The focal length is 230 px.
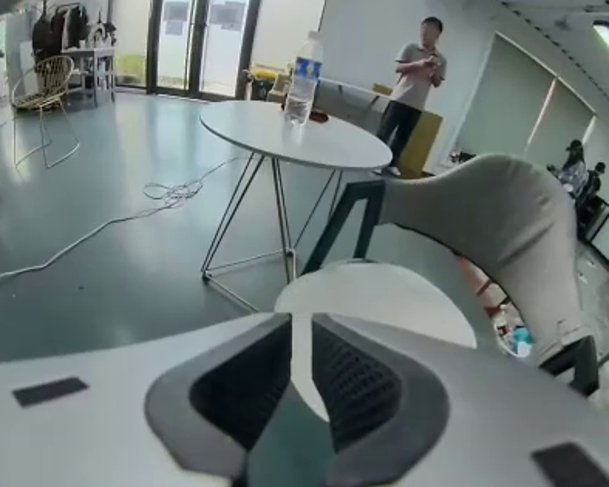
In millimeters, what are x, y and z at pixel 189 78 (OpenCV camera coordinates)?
(-1799, -2488, 2771)

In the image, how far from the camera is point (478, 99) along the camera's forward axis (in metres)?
2.610

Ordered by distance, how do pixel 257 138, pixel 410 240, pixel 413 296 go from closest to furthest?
pixel 257 138 → pixel 413 296 → pixel 410 240

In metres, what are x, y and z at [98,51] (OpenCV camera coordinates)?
(-2.860, -2.464, 1.818)

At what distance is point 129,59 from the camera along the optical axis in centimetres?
247.2

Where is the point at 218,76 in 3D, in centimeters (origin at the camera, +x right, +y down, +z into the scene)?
(-130.8, -247.6, 280.2)

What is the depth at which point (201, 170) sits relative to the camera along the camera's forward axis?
1523mm

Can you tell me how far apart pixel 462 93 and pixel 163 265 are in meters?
3.948

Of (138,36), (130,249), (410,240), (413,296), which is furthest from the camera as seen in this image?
(138,36)

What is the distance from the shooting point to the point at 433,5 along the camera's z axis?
1.760 metres

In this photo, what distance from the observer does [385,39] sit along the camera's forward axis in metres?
2.120

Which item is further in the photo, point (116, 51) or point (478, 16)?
point (116, 51)

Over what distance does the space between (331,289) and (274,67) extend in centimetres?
345.9

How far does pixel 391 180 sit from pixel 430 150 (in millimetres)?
3313

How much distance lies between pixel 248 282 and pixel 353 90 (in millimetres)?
2622

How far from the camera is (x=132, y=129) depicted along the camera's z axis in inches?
71.45

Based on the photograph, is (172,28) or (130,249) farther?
(172,28)

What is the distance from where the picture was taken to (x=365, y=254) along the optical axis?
604 mm

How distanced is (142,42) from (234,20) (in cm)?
158.5

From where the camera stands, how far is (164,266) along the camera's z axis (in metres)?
0.898

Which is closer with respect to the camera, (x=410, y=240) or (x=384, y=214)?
(x=384, y=214)

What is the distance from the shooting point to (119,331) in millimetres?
657

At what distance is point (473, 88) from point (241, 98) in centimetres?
348.4
